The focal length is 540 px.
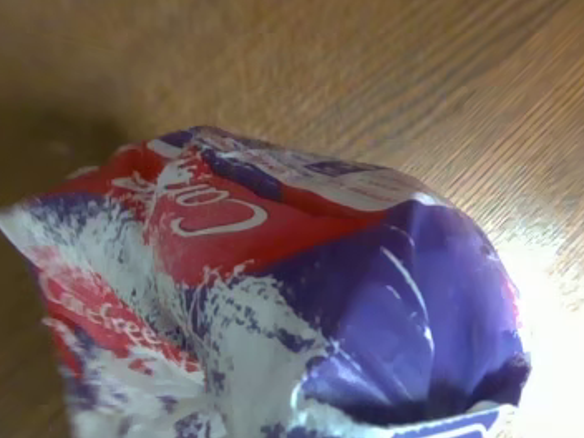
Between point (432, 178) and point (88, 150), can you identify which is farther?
point (432, 178)

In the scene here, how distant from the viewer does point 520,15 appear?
0.212 metres

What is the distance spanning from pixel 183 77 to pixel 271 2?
41 millimetres

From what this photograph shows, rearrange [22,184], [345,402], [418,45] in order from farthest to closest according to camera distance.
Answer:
[418,45] > [22,184] > [345,402]

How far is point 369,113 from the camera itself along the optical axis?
20.0 centimetres

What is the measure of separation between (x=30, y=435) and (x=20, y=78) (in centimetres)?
11.4

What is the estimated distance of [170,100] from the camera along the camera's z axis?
186 mm

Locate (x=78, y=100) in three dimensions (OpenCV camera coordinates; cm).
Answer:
(-6.8, -3.8, 18.0)

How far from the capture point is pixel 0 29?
0.175 meters

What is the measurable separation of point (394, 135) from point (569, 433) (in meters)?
0.152

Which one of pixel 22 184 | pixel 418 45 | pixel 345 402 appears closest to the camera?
pixel 345 402

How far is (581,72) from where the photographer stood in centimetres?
21.9

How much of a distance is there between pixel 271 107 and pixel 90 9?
6.6 cm

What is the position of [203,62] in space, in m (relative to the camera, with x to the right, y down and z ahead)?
(-0.030, -0.054, 0.187)

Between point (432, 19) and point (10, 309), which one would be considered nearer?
point (10, 309)

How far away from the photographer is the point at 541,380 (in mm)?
220

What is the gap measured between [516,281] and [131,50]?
0.557ft

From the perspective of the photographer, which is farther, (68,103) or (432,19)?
(432,19)

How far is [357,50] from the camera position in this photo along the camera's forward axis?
198 mm

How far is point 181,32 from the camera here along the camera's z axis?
18.6 centimetres

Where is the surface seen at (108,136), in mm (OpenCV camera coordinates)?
(-60, -27, 182)

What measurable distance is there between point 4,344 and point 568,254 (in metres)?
0.215

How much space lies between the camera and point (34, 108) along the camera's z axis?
0.582 feet
